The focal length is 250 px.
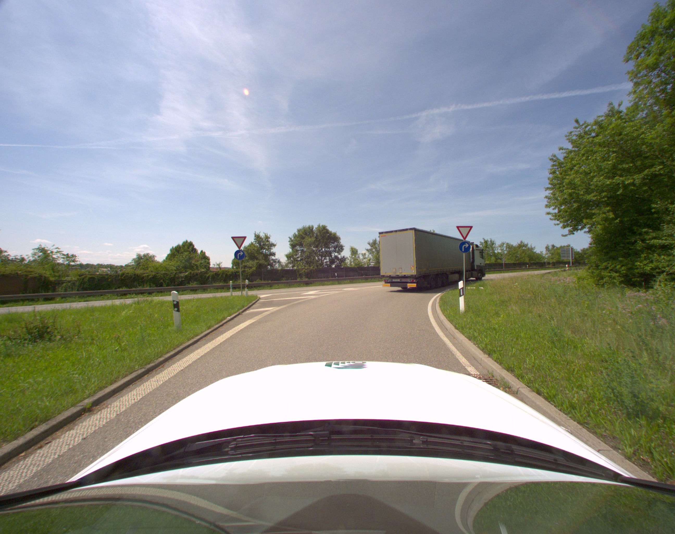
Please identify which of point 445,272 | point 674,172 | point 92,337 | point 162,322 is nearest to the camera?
point 92,337

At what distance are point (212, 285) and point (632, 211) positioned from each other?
2828 cm

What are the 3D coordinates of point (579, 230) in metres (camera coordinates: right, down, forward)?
(12.33, -1.77, 13.11)

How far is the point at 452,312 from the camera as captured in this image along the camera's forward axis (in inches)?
296

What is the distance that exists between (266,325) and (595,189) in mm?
16041

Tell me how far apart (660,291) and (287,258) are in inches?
1520

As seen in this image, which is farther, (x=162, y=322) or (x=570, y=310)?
(x=162, y=322)

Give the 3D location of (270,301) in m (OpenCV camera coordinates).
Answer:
(-3.70, 1.82, 13.06)

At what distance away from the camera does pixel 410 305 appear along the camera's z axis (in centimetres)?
1035

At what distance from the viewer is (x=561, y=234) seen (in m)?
13.8

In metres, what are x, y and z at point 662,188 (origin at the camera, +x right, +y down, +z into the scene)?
(16.19, -3.84, 12.77)

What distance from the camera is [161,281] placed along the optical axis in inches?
874

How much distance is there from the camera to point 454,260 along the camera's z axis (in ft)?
70.7

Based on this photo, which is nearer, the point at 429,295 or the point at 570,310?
the point at 570,310

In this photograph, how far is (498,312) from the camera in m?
7.49

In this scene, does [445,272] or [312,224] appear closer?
[445,272]

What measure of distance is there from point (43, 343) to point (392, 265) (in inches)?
568

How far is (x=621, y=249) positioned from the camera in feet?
40.5

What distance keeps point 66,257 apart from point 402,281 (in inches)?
1292

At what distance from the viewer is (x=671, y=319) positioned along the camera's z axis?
408 cm

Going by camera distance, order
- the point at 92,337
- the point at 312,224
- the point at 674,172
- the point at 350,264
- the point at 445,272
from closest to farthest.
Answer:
the point at 92,337 < the point at 674,172 < the point at 445,272 < the point at 350,264 < the point at 312,224

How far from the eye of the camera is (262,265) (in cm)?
3892

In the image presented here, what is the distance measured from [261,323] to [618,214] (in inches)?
660
